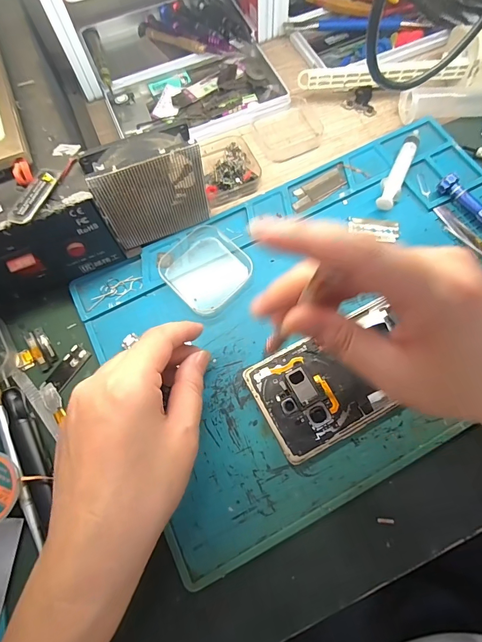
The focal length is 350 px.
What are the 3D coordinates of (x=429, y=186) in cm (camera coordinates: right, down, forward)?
(17.3, -12.4, 32.5)

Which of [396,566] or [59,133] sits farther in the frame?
[59,133]

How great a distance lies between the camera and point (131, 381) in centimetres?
17.9

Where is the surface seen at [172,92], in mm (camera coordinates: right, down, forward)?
(-73, -243, 377)

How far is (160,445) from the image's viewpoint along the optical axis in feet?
0.587

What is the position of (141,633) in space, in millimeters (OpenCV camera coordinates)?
(-61, 193, 219)

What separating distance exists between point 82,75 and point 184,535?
0.426m

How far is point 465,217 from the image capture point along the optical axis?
0.311 metres

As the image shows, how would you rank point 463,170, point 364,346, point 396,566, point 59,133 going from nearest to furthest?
1. point 364,346
2. point 396,566
3. point 59,133
4. point 463,170

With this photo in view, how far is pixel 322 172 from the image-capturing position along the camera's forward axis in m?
0.333

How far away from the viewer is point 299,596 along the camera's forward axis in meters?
0.222

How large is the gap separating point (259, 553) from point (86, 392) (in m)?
0.154

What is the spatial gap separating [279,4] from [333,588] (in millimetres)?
527

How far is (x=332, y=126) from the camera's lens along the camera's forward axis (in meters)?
0.363

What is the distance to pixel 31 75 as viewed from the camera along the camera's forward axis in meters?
0.275

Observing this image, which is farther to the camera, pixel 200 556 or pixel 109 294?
pixel 109 294

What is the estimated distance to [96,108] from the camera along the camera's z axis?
380 mm

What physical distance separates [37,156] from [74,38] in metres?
0.171

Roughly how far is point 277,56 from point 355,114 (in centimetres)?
12.3

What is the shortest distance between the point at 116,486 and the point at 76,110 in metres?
0.380

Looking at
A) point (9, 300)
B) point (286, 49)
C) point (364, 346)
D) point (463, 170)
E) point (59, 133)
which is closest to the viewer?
point (364, 346)

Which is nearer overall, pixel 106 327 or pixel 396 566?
pixel 396 566

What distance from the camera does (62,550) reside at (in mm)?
160
